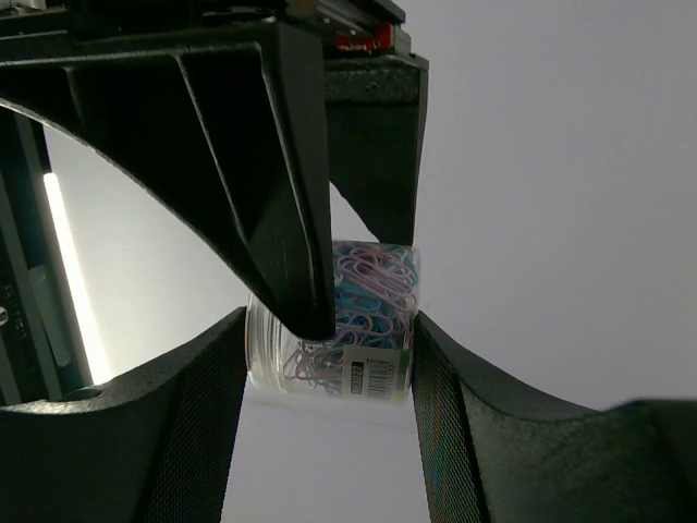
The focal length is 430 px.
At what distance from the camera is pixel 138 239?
807 mm

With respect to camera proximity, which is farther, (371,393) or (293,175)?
(371,393)

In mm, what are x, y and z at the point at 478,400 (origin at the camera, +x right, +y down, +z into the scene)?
(22, 23, 72)

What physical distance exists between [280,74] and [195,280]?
0.754m

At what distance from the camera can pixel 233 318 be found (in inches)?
5.11

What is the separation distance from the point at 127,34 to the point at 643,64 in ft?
1.939

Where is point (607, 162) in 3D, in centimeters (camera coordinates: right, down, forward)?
(33.3, -12.9, 53.9)

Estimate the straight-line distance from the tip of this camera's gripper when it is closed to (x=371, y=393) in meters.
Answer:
0.030

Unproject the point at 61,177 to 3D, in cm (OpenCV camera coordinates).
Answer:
(-56.3, -17.2, 83.2)

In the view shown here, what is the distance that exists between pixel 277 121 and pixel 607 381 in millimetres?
702

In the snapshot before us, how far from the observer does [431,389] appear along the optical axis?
105mm

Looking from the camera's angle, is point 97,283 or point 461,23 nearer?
point 461,23

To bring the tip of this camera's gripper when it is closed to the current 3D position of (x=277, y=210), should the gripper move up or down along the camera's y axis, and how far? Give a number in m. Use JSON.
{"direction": "up", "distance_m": 0.031}

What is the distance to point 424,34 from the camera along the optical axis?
1.864ft

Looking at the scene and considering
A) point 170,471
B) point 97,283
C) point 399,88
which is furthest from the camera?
point 97,283

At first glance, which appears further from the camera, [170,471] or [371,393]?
[371,393]

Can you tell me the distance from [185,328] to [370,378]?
0.776m

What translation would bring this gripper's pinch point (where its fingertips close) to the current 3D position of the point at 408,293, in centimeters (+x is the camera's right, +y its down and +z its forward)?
(2.6, -0.8, -1.1)

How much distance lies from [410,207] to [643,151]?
19.02 inches

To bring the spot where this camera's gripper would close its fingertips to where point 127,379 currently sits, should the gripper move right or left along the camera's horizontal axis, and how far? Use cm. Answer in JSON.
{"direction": "left", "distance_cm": 3.8}

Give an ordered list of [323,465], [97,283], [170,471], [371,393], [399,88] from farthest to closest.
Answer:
[97,283] > [323,465] > [399,88] > [371,393] > [170,471]

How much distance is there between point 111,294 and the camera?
887mm

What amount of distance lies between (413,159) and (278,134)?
3.94 inches

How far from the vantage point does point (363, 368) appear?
13.5cm

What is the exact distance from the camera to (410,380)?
13.7 cm

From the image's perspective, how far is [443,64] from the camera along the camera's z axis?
0.571 m

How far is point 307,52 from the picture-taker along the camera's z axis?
88 mm
